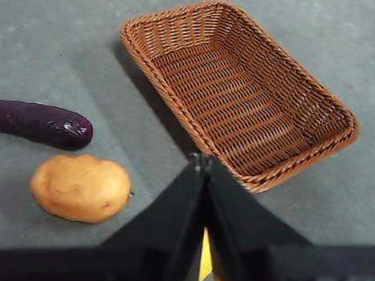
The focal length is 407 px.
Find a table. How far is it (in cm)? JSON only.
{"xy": [18, 13], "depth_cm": 62.9}
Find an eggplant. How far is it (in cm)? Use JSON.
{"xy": [22, 121], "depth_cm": 44.8}
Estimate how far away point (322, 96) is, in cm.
52.3
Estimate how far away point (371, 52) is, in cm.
72.1
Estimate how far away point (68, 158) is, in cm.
39.9
